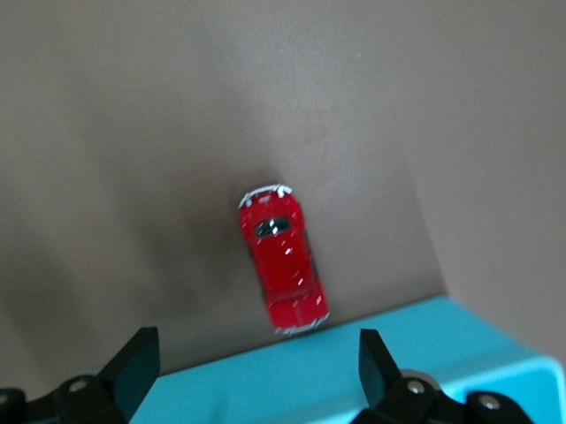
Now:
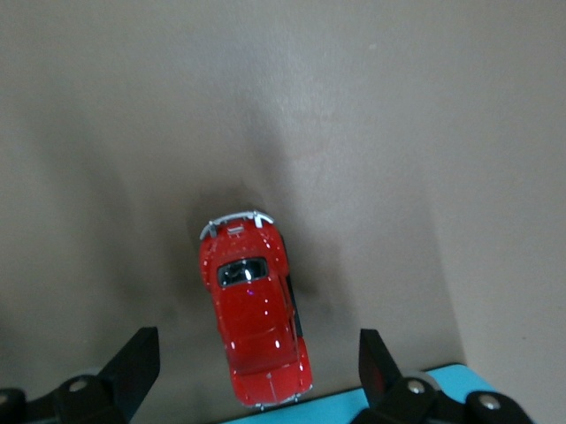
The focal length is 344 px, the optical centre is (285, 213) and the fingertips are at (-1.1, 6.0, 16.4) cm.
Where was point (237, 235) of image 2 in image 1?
[266, 202]
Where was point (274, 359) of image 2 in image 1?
[298, 291]
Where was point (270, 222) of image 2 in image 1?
[289, 192]
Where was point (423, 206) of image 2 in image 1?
[405, 174]
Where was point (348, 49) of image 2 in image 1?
[339, 59]
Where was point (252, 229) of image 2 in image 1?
[276, 197]
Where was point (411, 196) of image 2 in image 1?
[396, 167]
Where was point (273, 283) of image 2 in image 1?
[294, 236]
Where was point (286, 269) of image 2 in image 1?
[303, 226]
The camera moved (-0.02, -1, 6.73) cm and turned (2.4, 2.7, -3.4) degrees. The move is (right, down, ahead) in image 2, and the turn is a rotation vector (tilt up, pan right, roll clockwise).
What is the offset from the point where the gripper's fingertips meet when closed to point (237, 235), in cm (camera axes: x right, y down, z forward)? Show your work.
In image 1: (266, 202)
Lens distortion: small
Without the rotation = (266, 202) rotated by (-2.4, -2.7, 3.4) degrees = (250, 215)
Parallax in y = 215 - 235 = -20 px
Pixels from centre = 215 - 213 = 2 px
Depth = (focal length × move down - pixels from centre × move ahead) / parallax = (344 × (-1) - 2 × 6.73) / (-20) = (-344 - 13.46) / (-20) = -357.46 / (-20) = 17.9 cm
Right of the camera = (x - centre x) × depth / focal length = (237 - 285) × 17.9 / 344 = -2.5 cm
Down from the camera = (y - centre y) × depth / focal length = (235 - 213) × 17.9 / 344 = 1.1 cm
From the fingertips = (right, down, depth) - fingertips = (-2.5, 1.1, 17.9) - (-1.1, 6.0, 16.4) = (-1.4, -4.9, 1.5) cm
Between the fingers? no
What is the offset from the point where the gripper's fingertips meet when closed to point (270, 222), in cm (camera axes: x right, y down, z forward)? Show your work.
In image 1: (289, 192)
Lens distortion: small
Without the rotation = (289, 192) rotated by (-2.4, -2.7, 3.4) degrees = (274, 206)
Parallax in y = 206 - 222 = -16 px
Pixels from centre = 206 - 213 = -7 px
Depth = (focal length × move down - pixels from centre × move ahead) / parallax = (344 × (-1) - (-7) × 6.73) / (-16) = (-344 - (-47.11)) / (-16) = -296.89 / (-16) = 18.6 cm
Right of the camera = (x - centre x) × depth / focal length = (270 - 285) × 18.6 / 344 = -0.8 cm
Down from the camera = (y - centre y) × depth / focal length = (222 - 213) × 18.6 / 344 = 0.5 cm
From the fingertips = (right, down, depth) - fingertips = (-0.8, 0.5, 18.6) - (-1.1, 6.0, 16.4) = (0.3, -5.5, 2.2) cm
Between the fingers? no
